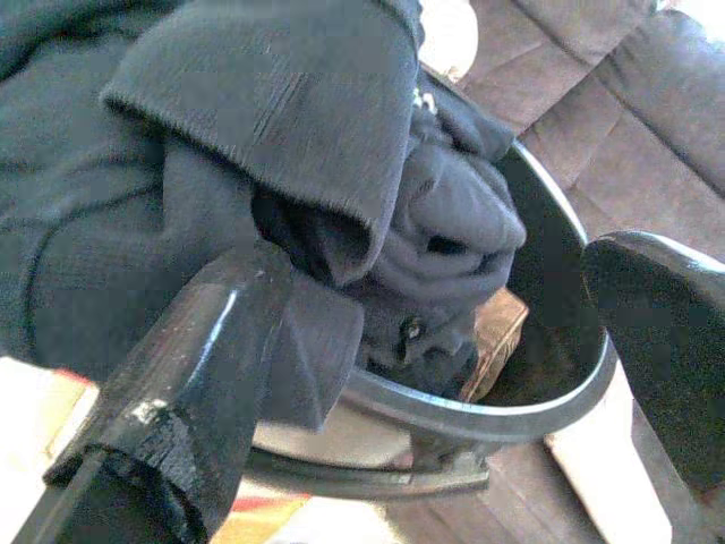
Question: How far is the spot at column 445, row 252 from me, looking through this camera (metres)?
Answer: Roughly 0.200 m.

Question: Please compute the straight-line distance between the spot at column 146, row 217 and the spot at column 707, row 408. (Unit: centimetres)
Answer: Roughly 11.2 cm.

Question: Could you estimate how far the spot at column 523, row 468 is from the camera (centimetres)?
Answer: Roughly 62.0 cm.

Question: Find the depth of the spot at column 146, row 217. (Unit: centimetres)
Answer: Roughly 10.4 cm.

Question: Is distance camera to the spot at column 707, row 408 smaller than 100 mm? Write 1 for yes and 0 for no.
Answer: 1

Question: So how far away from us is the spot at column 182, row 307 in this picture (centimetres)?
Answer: Roughly 6.7 cm.

